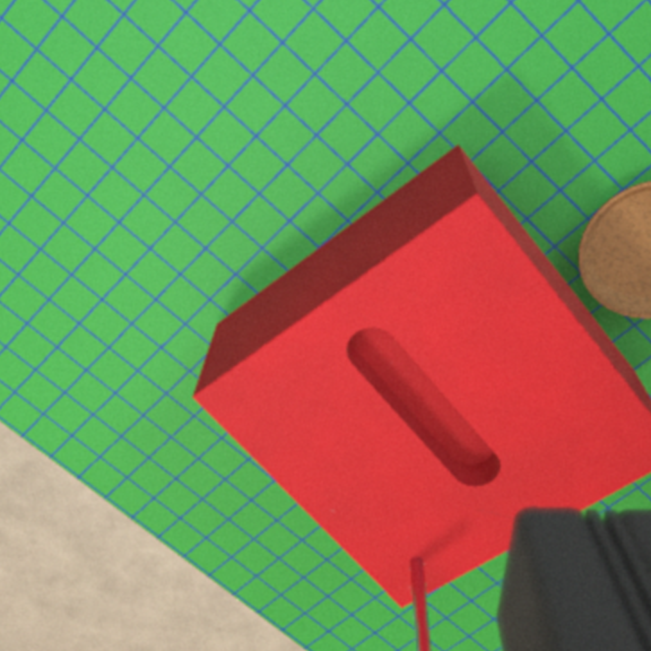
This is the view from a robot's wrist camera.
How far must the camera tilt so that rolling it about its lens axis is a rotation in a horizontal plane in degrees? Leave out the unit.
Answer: 28
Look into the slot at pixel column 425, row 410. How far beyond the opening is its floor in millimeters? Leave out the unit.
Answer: 15
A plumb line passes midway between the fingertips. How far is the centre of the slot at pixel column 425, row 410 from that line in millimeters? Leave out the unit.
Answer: 123
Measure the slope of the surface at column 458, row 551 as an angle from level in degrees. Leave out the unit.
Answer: 0
